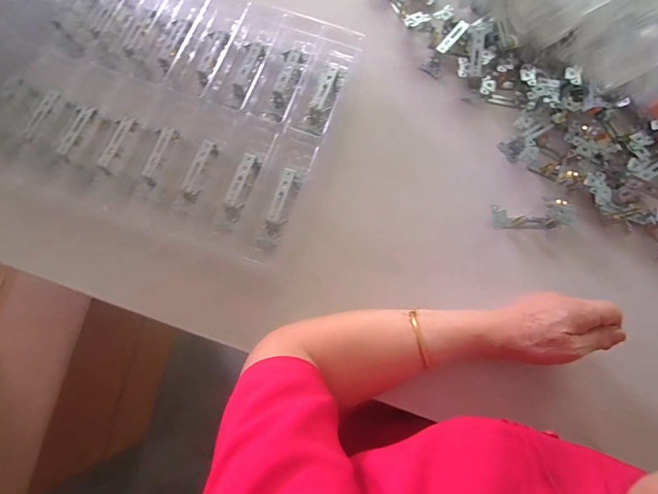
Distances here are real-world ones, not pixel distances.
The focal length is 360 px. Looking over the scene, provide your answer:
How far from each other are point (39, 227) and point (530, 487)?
53.7 cm

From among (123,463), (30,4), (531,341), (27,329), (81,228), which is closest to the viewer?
(531,341)

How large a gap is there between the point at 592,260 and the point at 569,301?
158mm

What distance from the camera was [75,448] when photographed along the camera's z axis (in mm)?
728

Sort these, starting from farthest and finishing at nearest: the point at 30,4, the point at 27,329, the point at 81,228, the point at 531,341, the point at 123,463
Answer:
the point at 123,463 > the point at 27,329 > the point at 30,4 > the point at 81,228 > the point at 531,341

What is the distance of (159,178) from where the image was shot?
0.427 m

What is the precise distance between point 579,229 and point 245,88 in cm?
46.4

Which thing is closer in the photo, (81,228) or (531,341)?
(531,341)

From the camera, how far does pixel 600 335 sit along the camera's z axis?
0.365m

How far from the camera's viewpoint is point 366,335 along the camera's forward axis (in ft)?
1.172

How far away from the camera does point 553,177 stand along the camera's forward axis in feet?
1.615

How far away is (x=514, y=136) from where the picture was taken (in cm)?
50.2

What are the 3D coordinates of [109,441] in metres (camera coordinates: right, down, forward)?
(-0.522, 0.463, 0.845)

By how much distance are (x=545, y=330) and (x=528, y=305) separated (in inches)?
1.30

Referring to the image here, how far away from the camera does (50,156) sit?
43.2cm

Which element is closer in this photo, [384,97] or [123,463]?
[384,97]

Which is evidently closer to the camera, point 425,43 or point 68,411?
point 425,43

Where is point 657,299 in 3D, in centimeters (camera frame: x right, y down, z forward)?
(42.7, 6.9, 48.2)

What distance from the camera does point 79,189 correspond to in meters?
0.428

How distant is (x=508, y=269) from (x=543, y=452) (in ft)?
0.807

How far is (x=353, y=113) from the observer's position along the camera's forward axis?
19.24 inches

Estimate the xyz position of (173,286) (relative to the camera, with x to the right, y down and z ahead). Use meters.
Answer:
(-0.183, 0.046, 0.420)

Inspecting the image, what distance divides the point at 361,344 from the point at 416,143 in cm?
29.5
